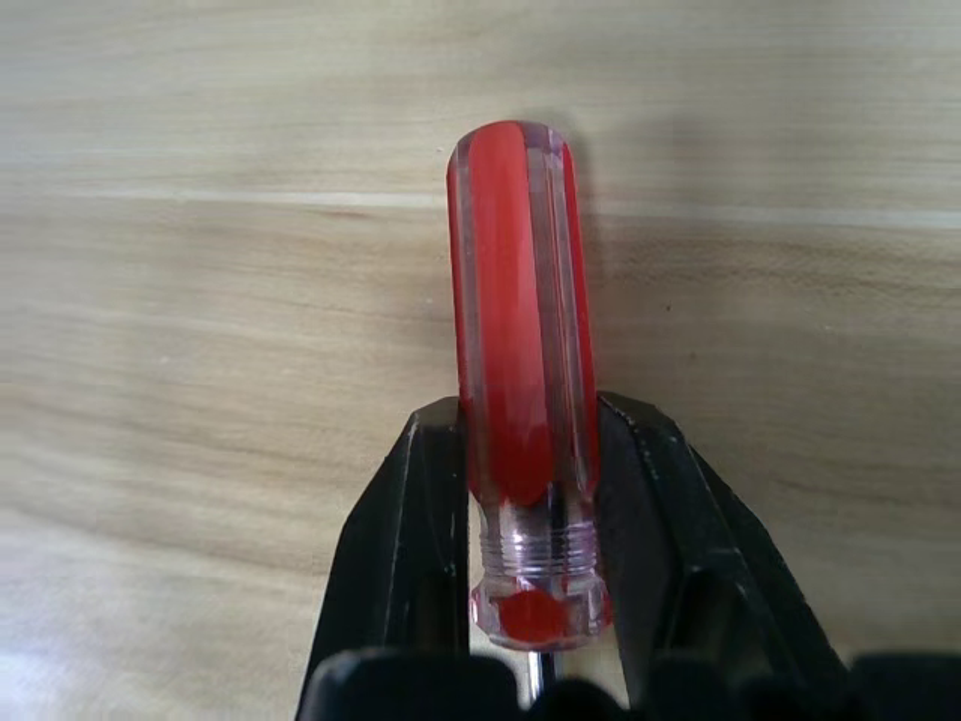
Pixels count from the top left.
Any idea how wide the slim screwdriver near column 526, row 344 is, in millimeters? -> The slim screwdriver near column 526, row 344: about 22 millimeters.
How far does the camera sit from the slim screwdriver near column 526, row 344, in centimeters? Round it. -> Close to 10 centimeters.
